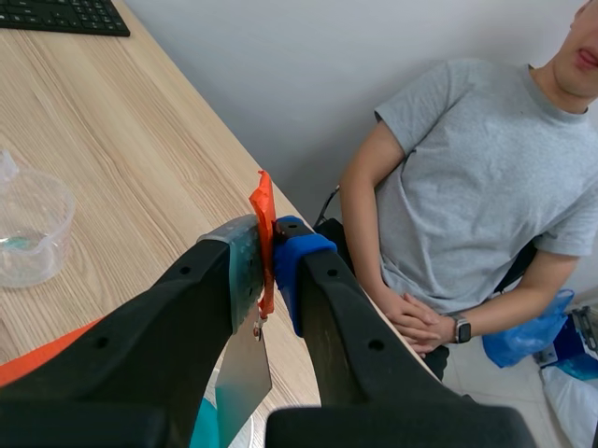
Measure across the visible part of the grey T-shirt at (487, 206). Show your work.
Real size ≈ 52.3 cm
Endpoints: (486, 61), (488, 296)
Size in pixels = √((488 − 486)² + (296 − 61)²) = 235 px
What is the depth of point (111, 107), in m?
0.554
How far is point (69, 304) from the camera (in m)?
0.367
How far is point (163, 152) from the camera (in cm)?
54.7
